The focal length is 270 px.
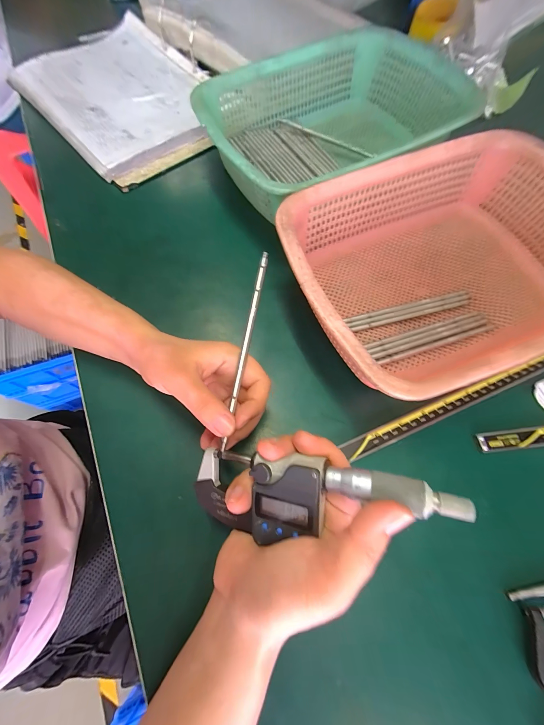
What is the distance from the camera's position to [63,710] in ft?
1.934

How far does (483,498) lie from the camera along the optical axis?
0.229m

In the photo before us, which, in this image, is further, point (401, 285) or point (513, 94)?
point (513, 94)

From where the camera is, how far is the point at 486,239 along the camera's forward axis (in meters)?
0.330

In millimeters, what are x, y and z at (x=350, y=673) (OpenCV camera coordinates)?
(54, 220, 181)

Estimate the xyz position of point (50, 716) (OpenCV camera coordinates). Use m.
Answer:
(-0.525, 0.837, 0.578)

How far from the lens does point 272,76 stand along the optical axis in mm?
356

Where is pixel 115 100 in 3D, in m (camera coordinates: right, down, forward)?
(-0.229, -0.377, 0.399)

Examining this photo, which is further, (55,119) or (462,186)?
(55,119)

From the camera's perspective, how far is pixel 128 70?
424 mm

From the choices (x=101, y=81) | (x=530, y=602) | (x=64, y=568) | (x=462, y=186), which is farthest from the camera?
(x=101, y=81)

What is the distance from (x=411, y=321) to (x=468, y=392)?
0.292 feet

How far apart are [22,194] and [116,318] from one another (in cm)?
115.7

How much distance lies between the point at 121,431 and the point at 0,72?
97.9 centimetres

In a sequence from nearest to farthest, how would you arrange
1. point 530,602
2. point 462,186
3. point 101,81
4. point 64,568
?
point 530,602 < point 64,568 < point 462,186 < point 101,81

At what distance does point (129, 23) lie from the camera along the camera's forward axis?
0.447 meters

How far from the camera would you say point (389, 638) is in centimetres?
18.9

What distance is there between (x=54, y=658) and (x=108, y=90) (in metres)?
0.736

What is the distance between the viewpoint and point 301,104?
401 mm

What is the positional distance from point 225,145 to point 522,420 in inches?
15.73

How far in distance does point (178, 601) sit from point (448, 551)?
21.7cm

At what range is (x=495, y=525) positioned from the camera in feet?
0.721

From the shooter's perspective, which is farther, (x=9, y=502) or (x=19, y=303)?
(x=19, y=303)
